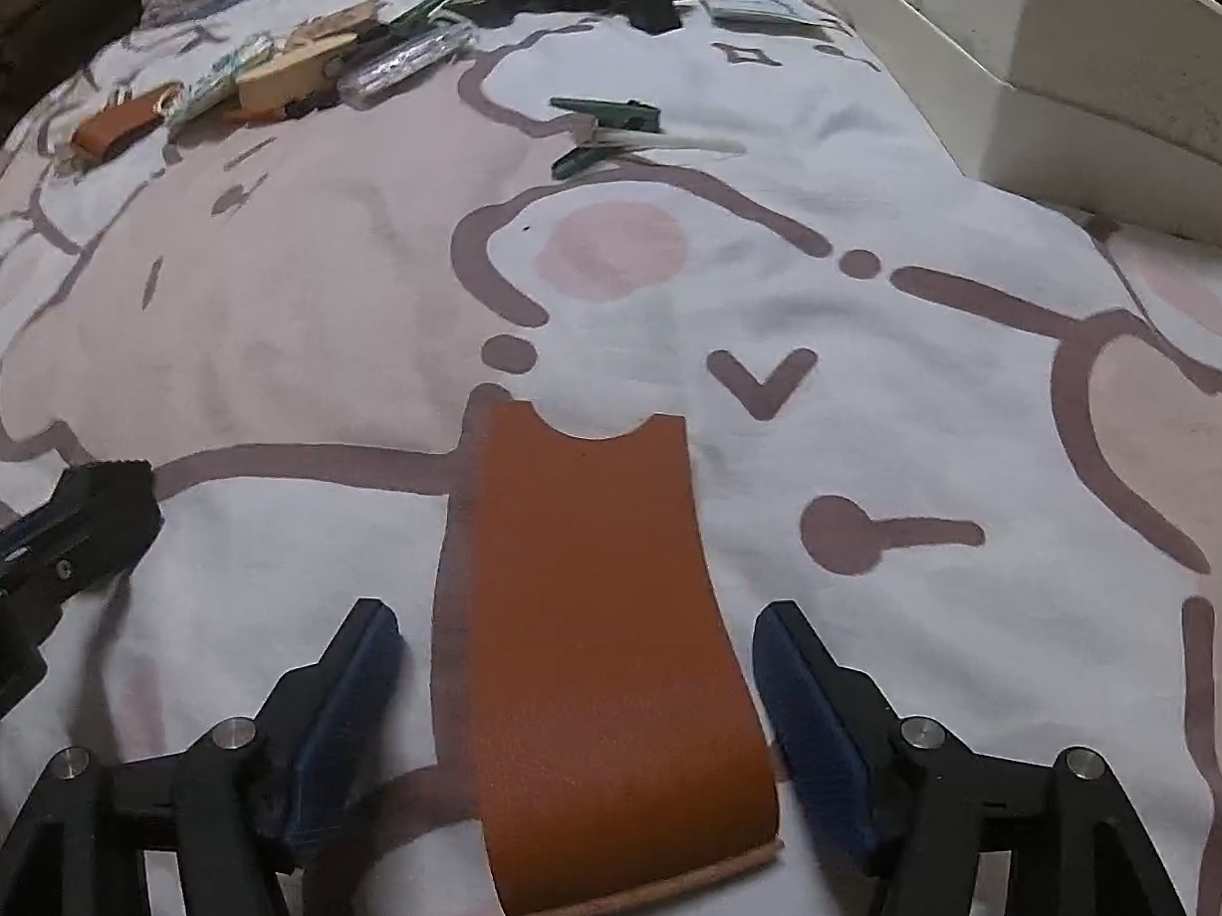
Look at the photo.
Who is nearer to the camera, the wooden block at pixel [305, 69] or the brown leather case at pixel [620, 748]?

the brown leather case

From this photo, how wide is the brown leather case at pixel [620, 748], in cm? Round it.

~5 centimetres

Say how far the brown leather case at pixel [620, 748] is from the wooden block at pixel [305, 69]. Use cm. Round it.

~38 centimetres

